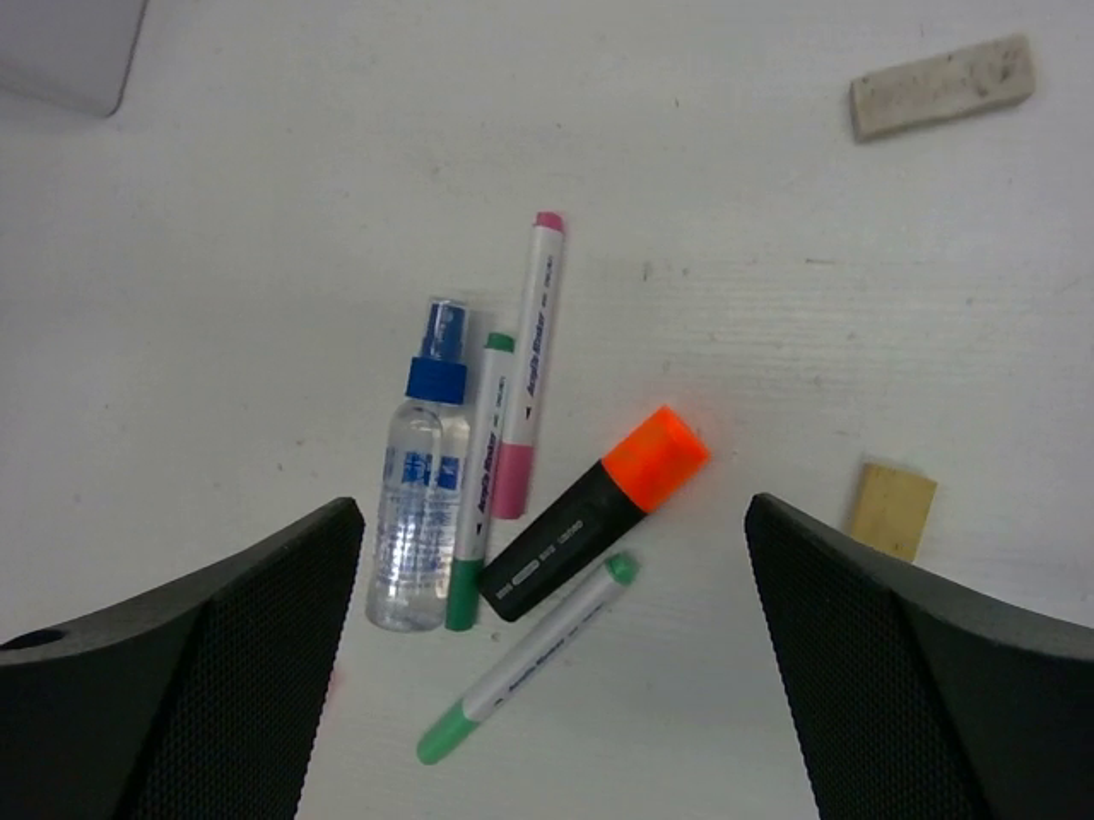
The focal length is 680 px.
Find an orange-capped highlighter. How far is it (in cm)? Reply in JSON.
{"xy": [662, 453], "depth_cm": 24.4}
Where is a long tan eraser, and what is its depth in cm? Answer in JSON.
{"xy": [988, 76], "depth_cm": 22.0}
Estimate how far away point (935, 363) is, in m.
0.23
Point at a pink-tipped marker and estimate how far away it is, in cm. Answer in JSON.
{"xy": [544, 255], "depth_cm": 26.4}
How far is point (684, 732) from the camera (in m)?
0.26
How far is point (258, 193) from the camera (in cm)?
30.7
